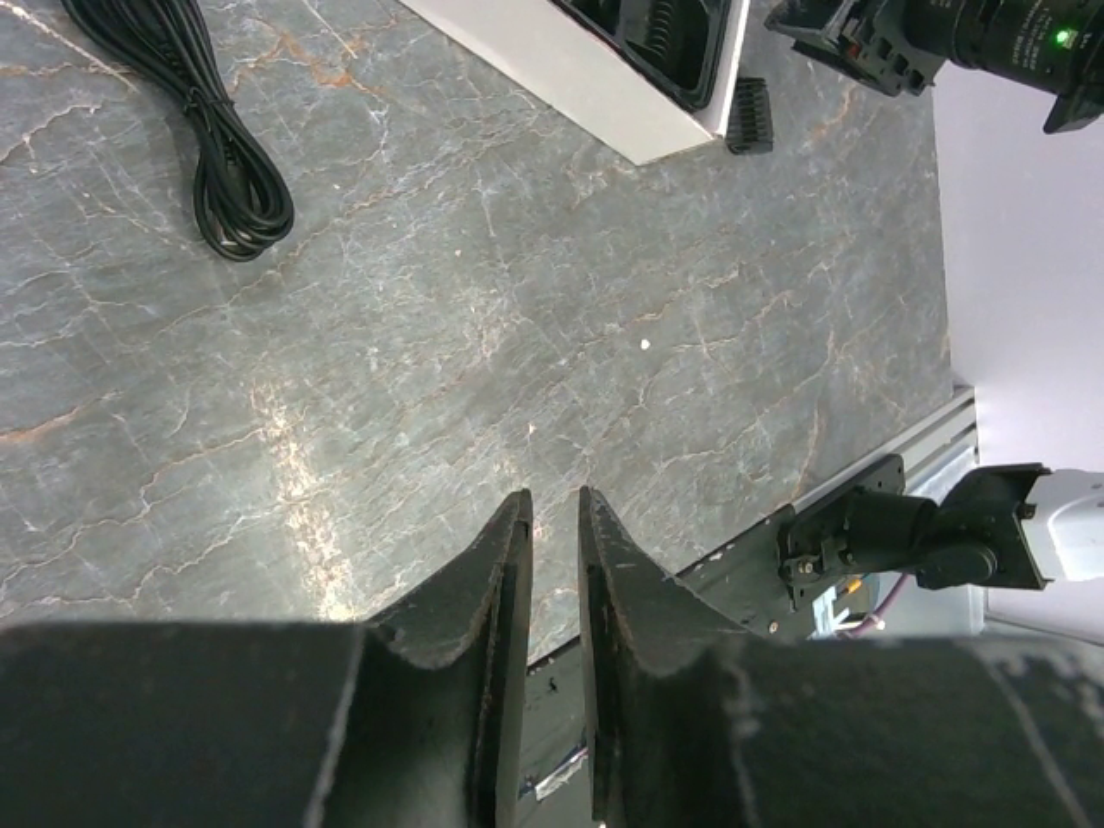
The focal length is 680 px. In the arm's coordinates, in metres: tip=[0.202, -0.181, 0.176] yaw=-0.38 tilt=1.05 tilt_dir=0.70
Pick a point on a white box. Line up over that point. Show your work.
White box: at (526, 38)
Spot straight below the gripper: (298, 459)
Gap right in the image ≈ 0.091 m
Gap up in the image ≈ 0.189 m
Image right, in the arm's axes = (cos(yaw), sin(yaw)) = (cos(-0.38), sin(-0.38)) = (0.929, -0.371)
Image up, in the arm's axes = (-sin(yaw), cos(yaw)) = (0.371, 0.929)
Move = gap right × image right + gap up × image up = 0.091 × (0.929, -0.371) + 0.189 × (0.371, 0.929) = (0.155, 0.142) m
Target = tip + move = (0.202, -0.181) + (0.155, 0.142) = (0.357, -0.039) m
Length of the move = √(0.155² + 0.142²) = 0.210 m
Already lined up (within 0.02 m)? 0.210 ≥ 0.02, so no
